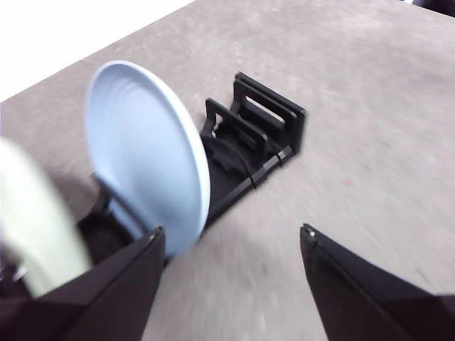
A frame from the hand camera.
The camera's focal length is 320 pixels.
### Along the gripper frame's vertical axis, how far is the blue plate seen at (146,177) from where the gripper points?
Move the gripper 55 mm down.

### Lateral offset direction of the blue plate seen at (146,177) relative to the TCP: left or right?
Left, as far as I can tell.

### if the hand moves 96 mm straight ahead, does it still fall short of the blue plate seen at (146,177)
yes

